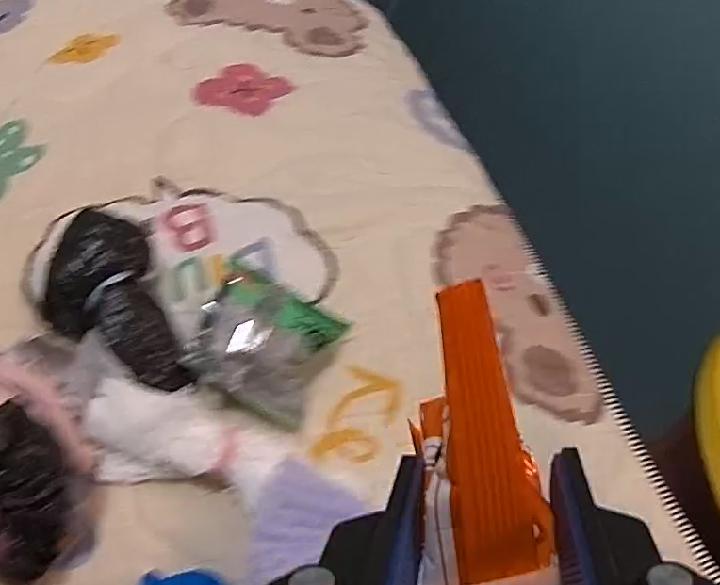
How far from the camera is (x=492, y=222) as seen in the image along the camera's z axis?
16.97 inches

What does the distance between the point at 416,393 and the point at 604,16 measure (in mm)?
793

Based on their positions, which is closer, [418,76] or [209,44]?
[209,44]

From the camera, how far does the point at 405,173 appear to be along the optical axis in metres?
0.45

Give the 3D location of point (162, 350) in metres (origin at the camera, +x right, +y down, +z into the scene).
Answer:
(-0.105, 0.029, 0.291)

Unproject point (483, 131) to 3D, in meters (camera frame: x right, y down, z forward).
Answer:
(0.257, -0.351, 1.200)

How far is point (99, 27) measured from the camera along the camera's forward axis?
506mm

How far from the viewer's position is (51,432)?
9.04 inches

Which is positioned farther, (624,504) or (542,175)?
(542,175)

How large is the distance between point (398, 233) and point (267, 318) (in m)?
0.14

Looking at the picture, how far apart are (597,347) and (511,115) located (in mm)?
502

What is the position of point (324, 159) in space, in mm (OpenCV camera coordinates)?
(-29, -101, 437)

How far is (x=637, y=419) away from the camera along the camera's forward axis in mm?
789

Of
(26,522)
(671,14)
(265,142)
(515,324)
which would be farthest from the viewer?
(671,14)

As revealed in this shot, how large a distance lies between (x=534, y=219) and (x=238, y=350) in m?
0.86

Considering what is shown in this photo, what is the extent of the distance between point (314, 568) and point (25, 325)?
29.6cm

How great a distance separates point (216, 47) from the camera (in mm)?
511

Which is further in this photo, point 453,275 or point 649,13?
point 649,13

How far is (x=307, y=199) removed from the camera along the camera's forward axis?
404mm

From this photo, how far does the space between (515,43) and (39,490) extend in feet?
3.69

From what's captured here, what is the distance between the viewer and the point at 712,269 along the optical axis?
2.121 feet

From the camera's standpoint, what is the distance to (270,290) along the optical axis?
0.31 meters

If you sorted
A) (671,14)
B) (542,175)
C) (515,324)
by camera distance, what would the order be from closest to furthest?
1. (515,324)
2. (671,14)
3. (542,175)
